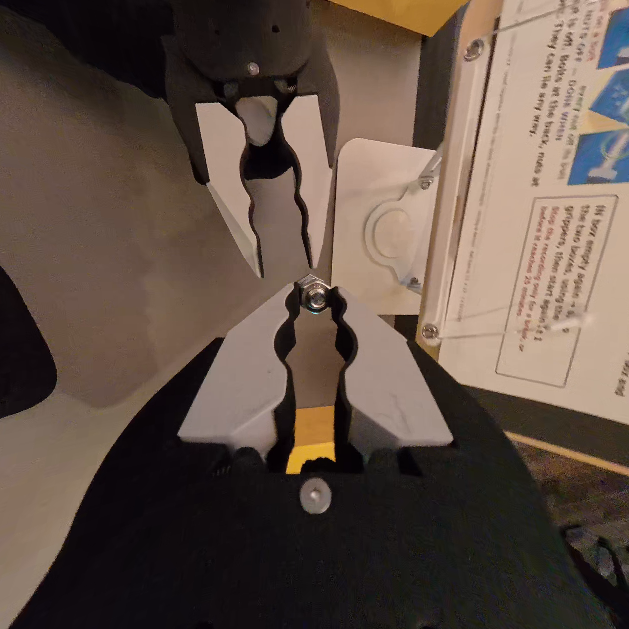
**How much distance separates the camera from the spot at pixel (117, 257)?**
30.0 centimetres.

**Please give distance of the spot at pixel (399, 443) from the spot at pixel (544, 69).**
24.7 centimetres.

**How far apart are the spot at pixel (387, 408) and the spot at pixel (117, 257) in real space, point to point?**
34.6 centimetres.

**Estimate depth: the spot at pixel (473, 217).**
19.3 centimetres.

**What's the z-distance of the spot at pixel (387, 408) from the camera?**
7.1 centimetres.

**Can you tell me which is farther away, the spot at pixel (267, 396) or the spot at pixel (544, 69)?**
The spot at pixel (544, 69).

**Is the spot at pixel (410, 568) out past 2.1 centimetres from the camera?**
Yes.

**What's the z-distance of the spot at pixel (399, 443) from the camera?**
6.3 centimetres.

